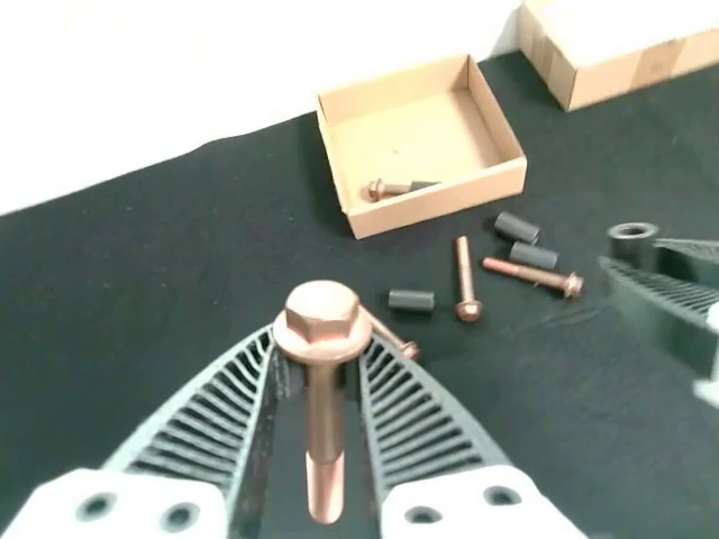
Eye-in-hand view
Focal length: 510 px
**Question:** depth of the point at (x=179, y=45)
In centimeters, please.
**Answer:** 47.1 cm

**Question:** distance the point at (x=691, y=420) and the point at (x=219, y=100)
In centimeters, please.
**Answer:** 49.4 cm

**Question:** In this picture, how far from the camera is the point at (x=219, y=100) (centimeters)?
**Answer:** 52.6 cm

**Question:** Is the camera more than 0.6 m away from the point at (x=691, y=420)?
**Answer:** no

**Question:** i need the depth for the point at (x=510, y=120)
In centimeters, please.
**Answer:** 49.8 cm

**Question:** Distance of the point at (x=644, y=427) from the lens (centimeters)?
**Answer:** 33.4 cm

